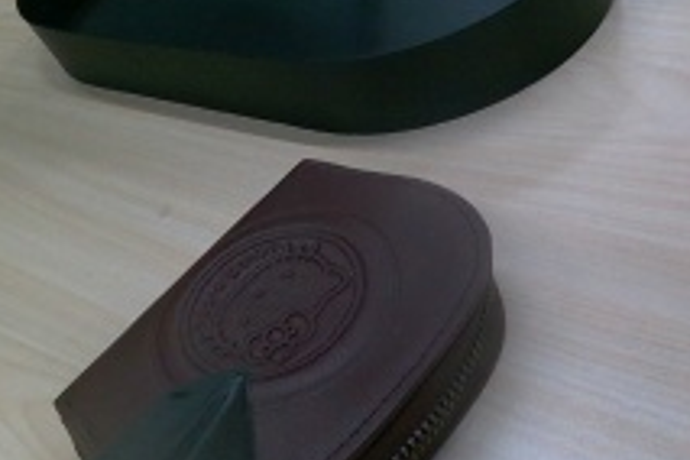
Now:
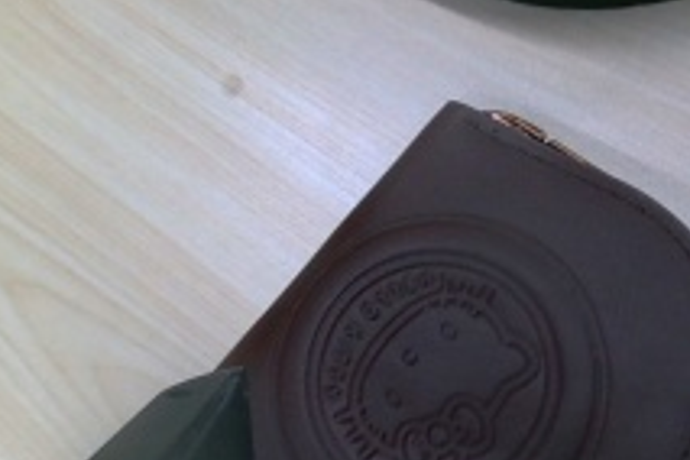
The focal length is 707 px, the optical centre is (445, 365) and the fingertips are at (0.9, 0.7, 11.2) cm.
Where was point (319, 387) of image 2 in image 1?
[189, 328]
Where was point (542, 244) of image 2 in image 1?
[355, 215]
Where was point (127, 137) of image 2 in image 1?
[82, 254]
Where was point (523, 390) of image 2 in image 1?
[338, 296]
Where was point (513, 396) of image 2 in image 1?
[331, 301]
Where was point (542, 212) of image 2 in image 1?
[356, 198]
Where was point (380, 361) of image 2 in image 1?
[236, 301]
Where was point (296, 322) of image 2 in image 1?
[174, 299]
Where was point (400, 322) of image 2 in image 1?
[253, 275]
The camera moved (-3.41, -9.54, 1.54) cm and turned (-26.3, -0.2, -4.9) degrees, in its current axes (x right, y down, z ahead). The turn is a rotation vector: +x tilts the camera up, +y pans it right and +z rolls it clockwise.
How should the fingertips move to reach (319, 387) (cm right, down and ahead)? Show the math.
Match in image 1: (189, 328)
Lens distortion: small
Without the rotation = (189, 328) rotated by (26.3, 0.2, 4.9) degrees = (173, -58)
Parallax in y = -58 - 387 = -445 px
Pixels from centre = -58 - 365 = -423 px
Depth = (focal length * move down - pixels from centre * move ahead) / parallax = (707 * (-9.54) - (-423) * 1.54) / (-445) = (-6744.78 - (-651.42)) / (-445) = -6093.36 / (-445) = 13.7 cm
Right of the camera = (x - centre x) * depth / focal length = (319 - 445) * 13.7 / 707 = -2.4 cm
Down from the camera = (y - centre y) * depth / focal length = (387 - 365) * 13.7 / 707 = 0.4 cm
From the fingertips = (right, down, depth) - fingertips = (-2.4, 0.4, 13.7) - (0.9, 0.7, 11.2) = (-3.3, -0.3, 2.5) cm
Between the fingers? no
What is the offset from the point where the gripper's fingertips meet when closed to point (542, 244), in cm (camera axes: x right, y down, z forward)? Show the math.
Match in image 1: (355, 215)
Lens distortion: small
Without the rotation = (355, 215) rotated by (26.3, 0.2, 4.9) degrees = (368, -202)
Parallax in y = -202 - 244 = -446 px
Pixels from centre = -202 - 365 = -567 px
Depth = (focal length * move down - pixels from centre * move ahead) / parallax = (707 * (-9.54) - (-567) * 1.54) / (-446) = (-6744.78 - (-873.18)) / (-446) = -5871.6 / (-446) = 13.2 cm
Right of the camera = (x - centre x) * depth / focal length = (542 - 445) * 13.2 / 707 = 1.8 cm
Down from the camera = (y - centre y) * depth / focal length = (244 - 365) * 13.2 / 707 = -2.3 cm
From the fingertips = (right, down, depth) - fingertips = (1.8, -2.3, 13.2) - (0.9, 0.7, 11.2) = (0.9, -3.0, 2.0) cm
Between the fingers? no
